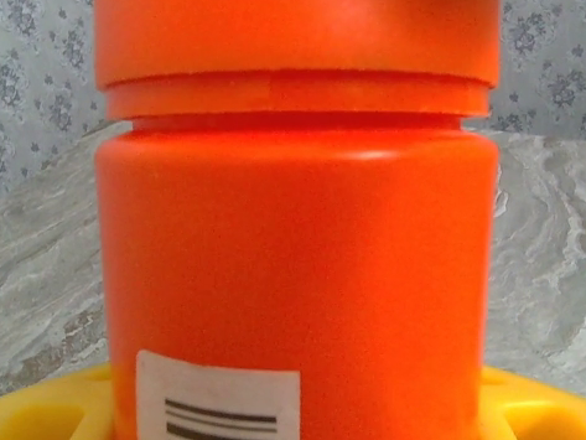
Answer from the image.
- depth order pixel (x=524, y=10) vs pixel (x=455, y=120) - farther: pixel (x=524, y=10)
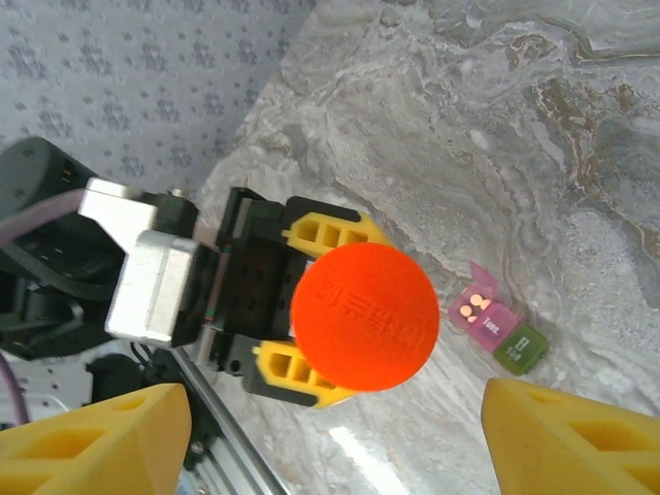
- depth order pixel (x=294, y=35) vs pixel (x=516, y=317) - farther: pixel (x=294, y=35)
